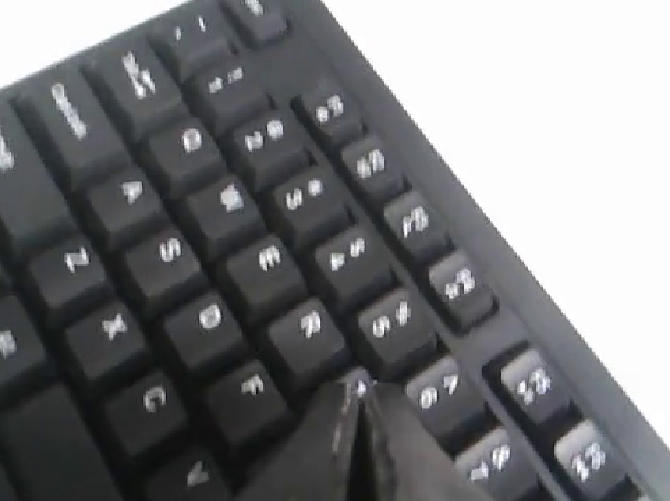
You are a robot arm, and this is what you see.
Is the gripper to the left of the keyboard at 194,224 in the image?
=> no
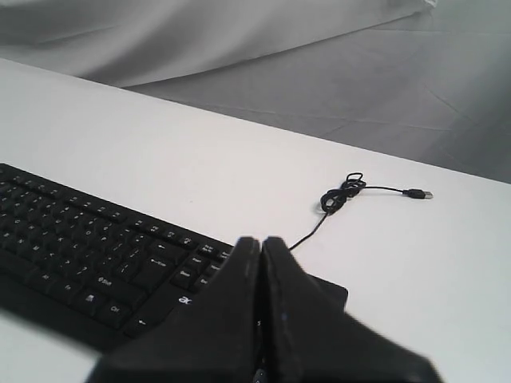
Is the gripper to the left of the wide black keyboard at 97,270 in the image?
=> no
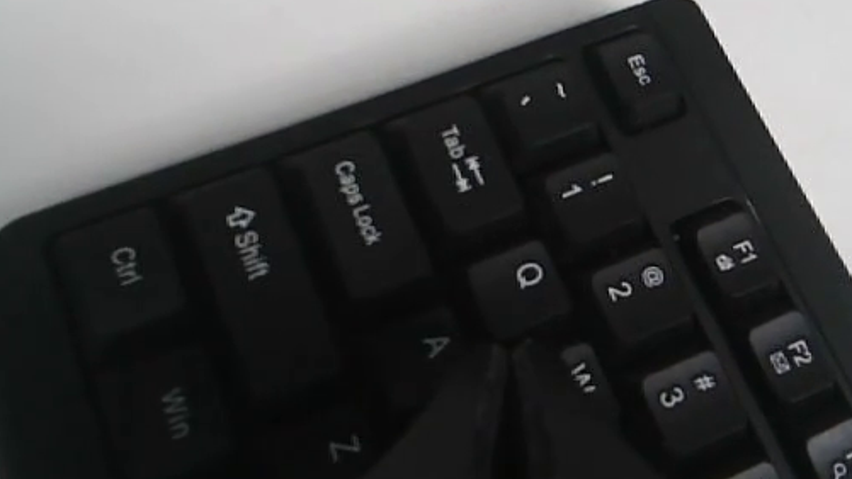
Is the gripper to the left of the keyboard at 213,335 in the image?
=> no
